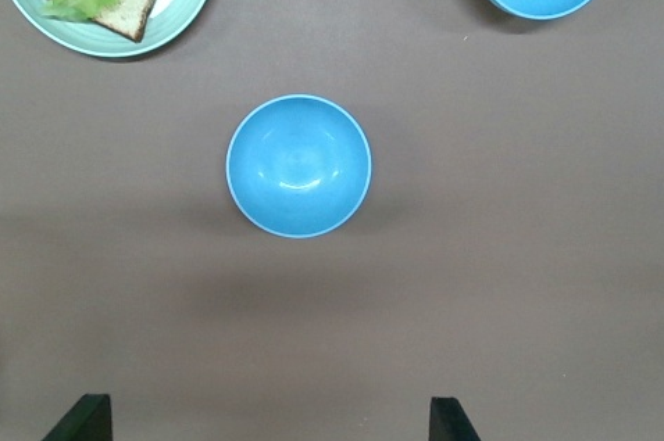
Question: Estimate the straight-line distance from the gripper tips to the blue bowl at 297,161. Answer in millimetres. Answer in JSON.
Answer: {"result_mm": 392}

